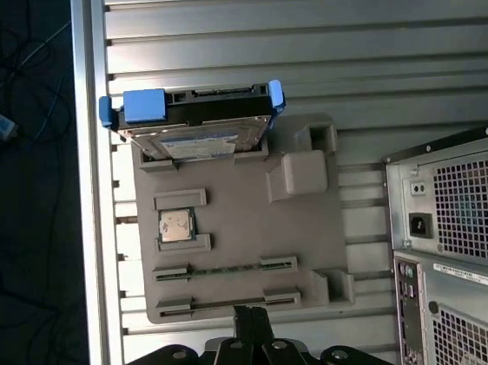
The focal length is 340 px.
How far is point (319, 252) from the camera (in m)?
0.368
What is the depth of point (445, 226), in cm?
30.3
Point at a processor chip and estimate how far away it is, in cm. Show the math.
Location: (176, 223)
Opposite edges: (159, 227), (193, 223)
Apparent span = sqrt((193 - 159)^2 + (227 - 223)^2) = 34 px
Real span: about 3.6 cm
Distance = focal length * real span / apparent span = 340 * 3.6 / 34 = 36.0 cm
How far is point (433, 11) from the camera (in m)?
0.388
